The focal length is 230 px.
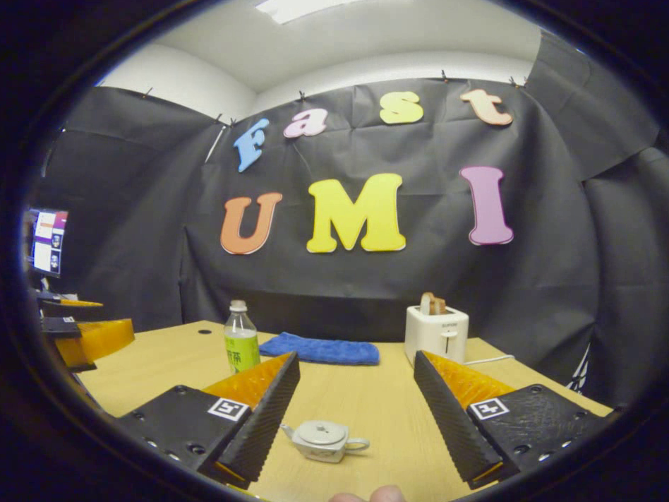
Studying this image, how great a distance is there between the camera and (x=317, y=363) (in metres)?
0.529

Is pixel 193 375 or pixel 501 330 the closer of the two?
pixel 193 375

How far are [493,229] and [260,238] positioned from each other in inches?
33.78

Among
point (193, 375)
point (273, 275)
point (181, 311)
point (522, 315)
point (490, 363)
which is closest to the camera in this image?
point (193, 375)

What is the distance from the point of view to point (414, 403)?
30.6 cm

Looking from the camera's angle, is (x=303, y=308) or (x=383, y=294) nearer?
(x=383, y=294)

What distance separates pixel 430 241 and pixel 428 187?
0.716ft

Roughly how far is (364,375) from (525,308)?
0.566 metres

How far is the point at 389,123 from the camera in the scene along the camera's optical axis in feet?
2.695

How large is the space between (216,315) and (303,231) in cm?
61.4

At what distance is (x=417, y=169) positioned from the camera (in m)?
0.730

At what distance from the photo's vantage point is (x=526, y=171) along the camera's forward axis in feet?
1.771

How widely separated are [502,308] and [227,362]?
84.0 centimetres

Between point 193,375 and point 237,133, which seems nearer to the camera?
point 193,375

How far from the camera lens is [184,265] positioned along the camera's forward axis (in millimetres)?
978

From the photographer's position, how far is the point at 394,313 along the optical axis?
677mm

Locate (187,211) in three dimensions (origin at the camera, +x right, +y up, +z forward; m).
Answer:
(-0.844, 0.257, 1.061)

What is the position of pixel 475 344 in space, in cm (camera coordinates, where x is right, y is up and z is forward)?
(44.6, -34.3, 56.2)

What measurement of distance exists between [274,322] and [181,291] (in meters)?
0.591

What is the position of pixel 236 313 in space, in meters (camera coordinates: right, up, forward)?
(-0.168, -0.117, 0.340)

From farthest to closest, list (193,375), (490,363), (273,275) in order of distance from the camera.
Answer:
(273,275), (490,363), (193,375)

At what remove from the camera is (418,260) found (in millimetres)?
673

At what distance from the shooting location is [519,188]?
54.9cm
